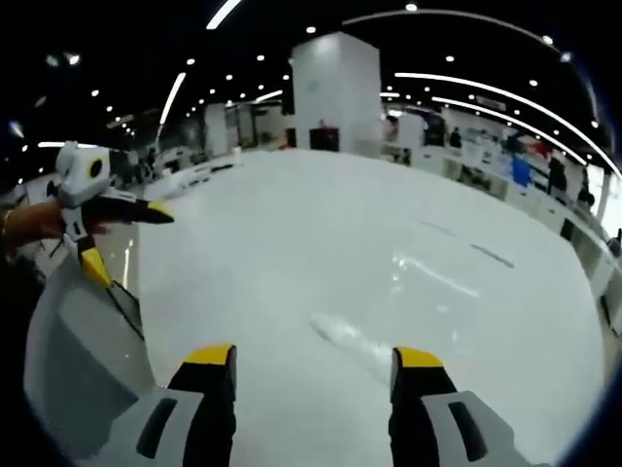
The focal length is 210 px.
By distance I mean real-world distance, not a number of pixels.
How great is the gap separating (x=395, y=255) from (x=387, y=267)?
39 mm

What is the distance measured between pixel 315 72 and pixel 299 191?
2.652 m

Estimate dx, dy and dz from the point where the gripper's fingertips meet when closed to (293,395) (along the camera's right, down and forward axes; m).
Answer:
(-0.030, 0.087, 0.034)

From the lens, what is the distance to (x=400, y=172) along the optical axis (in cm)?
84.9

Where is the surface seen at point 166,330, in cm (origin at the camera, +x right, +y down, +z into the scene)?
(-19.9, 11.3, 21.4)

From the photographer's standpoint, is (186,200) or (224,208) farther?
(186,200)

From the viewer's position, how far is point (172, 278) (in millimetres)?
300

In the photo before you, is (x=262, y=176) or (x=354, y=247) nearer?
(x=354, y=247)

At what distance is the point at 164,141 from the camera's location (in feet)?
12.004

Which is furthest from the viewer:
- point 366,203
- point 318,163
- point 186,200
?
point 318,163

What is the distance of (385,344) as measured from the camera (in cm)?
20.4

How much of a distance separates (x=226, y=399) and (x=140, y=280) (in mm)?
370

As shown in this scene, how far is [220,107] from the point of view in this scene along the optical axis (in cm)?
395.4

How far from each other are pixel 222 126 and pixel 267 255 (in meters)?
5.500

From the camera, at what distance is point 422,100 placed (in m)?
3.669

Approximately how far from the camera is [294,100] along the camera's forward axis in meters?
2.510

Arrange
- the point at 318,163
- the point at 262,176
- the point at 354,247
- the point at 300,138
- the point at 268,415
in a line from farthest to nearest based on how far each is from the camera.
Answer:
the point at 300,138, the point at 318,163, the point at 262,176, the point at 354,247, the point at 268,415

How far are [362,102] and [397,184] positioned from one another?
2365mm

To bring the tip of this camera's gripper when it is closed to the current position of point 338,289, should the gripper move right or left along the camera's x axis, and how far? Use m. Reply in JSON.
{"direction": "right", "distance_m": 0.026}

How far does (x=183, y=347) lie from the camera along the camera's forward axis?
7.73 inches

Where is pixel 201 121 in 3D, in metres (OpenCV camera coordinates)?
(-2.805, -3.229, 3.938)

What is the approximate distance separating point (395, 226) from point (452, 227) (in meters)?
0.164

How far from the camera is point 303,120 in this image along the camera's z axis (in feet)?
8.433

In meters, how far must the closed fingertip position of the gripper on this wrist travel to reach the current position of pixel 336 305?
0.133

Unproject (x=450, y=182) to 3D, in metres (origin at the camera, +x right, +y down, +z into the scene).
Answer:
(0.663, -0.315, 0.786)

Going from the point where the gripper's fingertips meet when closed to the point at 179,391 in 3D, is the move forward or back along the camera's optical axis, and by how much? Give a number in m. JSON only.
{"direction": "back", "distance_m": 0.077}
